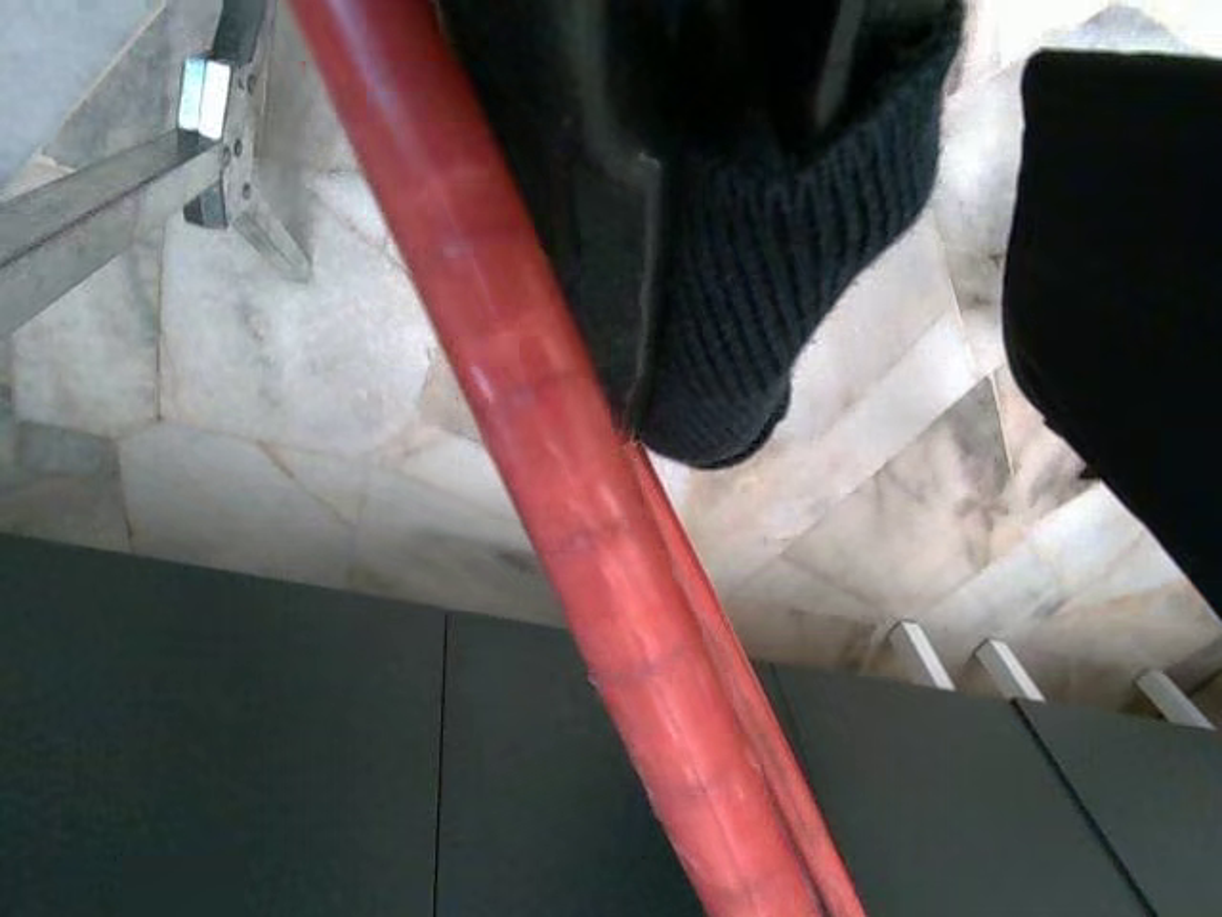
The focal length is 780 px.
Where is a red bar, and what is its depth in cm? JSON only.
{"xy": [571, 516], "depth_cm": 6.1}
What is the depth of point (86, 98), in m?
0.69
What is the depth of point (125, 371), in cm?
87.3
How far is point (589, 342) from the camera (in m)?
0.07
